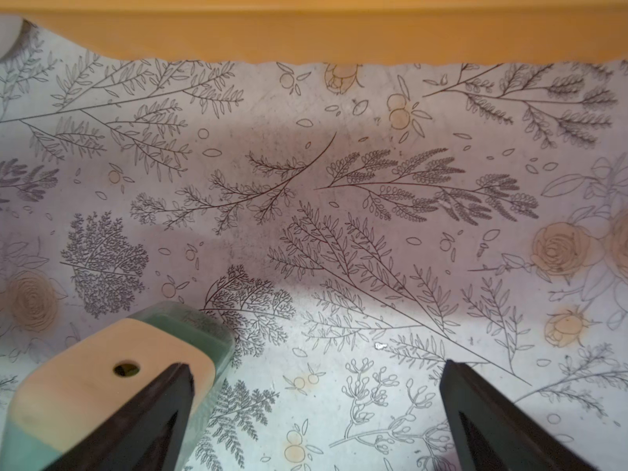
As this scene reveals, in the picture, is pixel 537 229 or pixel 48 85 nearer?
pixel 537 229

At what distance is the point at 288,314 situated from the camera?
15.7 cm

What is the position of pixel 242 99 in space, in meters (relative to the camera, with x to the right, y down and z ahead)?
(-0.040, -0.071, 0.147)

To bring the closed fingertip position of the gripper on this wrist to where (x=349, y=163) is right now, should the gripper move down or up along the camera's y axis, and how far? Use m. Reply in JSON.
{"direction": "up", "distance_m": 0.086}

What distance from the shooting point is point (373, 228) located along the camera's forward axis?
14.6 centimetres

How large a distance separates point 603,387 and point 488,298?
0.239 ft

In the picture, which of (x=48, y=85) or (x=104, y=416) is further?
(x=48, y=85)

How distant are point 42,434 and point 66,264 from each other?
0.117m

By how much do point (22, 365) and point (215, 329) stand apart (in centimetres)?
14.6

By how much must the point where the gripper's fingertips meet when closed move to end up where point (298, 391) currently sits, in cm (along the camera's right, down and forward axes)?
(-1.0, 3.8, 6.4)

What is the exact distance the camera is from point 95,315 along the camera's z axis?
17.1 cm

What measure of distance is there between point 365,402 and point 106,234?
184 millimetres

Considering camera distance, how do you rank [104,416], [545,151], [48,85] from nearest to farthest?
[104,416] → [545,151] → [48,85]

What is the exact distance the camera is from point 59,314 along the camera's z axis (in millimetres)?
174

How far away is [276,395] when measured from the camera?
16.2 centimetres

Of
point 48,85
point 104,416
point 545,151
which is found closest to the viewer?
point 104,416

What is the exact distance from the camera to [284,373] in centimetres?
16.0

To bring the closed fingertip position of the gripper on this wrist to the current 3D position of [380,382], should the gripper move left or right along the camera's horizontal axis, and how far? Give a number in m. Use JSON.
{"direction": "right", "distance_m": 0.038}

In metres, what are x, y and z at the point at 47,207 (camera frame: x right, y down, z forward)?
(-0.169, -0.016, 0.168)

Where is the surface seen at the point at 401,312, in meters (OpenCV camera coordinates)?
(0.049, 0.040, 0.149)

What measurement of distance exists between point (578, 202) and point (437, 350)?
10.1 centimetres

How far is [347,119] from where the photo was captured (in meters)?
0.142

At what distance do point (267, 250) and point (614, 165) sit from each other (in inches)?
7.20

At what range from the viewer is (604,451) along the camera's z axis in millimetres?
143

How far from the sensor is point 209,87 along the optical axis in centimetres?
14.9

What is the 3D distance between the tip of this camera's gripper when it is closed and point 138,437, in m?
0.054

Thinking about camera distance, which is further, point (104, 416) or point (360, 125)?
point (360, 125)
